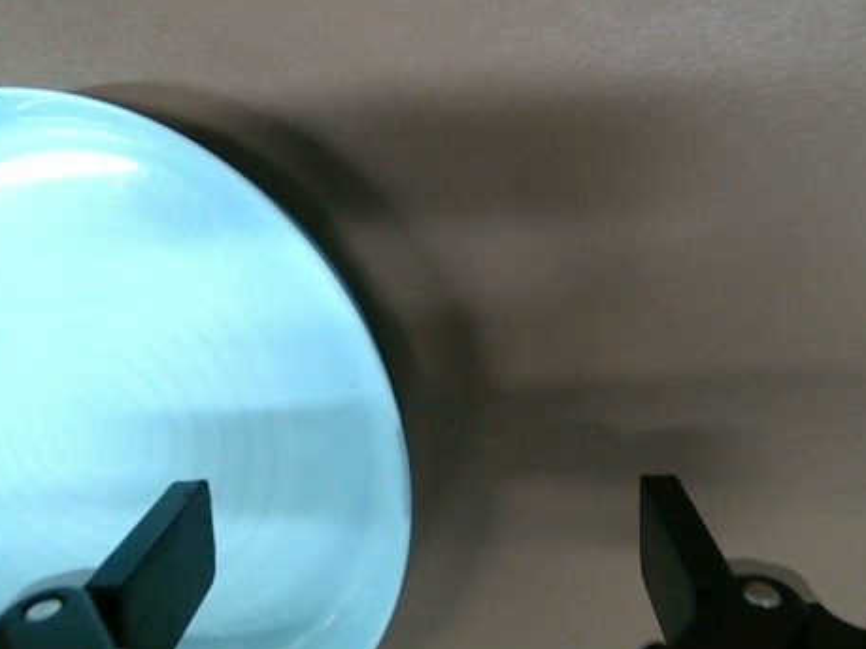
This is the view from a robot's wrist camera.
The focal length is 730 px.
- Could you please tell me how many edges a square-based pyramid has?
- Eight edges
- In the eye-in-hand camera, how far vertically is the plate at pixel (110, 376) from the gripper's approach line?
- Up: 1.4 centimeters.
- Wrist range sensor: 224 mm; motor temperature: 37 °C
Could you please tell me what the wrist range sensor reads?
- 224 mm
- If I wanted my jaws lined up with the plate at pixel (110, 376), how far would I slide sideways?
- Left: 8.9 centimeters.
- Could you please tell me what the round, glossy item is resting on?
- The plate is resting on a brownish-grey surface.
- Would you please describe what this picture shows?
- A glossy light blue plate sits partly in view on a brownish-grey surface, with two dark gripper fingers at the bottom edge and soft shadows to the right of the plate.
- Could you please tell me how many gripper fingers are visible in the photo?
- There are two gripper fingers visible.
